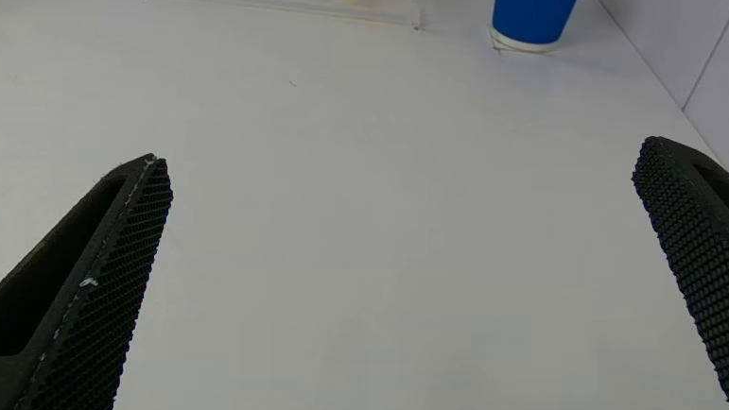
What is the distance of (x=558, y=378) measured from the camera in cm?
26.3

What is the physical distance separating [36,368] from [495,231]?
280 millimetres

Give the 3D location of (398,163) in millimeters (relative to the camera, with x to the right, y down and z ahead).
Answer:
(20, -25, 368)

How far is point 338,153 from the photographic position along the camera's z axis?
36.9 cm

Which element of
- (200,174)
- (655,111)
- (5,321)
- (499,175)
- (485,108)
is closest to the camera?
(5,321)

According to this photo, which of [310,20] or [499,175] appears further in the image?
[310,20]

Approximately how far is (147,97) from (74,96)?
4.4 cm

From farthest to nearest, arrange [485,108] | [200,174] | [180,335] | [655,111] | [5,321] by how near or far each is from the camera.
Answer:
[655,111] > [485,108] > [200,174] > [180,335] > [5,321]

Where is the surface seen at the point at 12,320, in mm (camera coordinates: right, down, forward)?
(-50, 16, 86)

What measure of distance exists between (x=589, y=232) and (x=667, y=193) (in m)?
0.24

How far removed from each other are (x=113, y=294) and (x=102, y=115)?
0.993 ft

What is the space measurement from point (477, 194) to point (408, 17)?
23.4cm

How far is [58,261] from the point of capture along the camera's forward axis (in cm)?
9.5

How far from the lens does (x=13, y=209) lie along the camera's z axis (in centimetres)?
29.8

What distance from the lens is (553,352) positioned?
27.4cm

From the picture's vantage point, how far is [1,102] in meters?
0.36

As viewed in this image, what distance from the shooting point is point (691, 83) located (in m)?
0.46

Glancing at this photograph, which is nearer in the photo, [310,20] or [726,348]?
[726,348]

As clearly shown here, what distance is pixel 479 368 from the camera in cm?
26.2

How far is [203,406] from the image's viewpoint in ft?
0.76

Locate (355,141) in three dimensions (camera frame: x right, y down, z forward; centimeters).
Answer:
(-0.6, -3.9, 38.0)

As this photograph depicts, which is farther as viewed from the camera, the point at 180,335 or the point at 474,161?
the point at 474,161

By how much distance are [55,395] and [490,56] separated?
46.5 cm
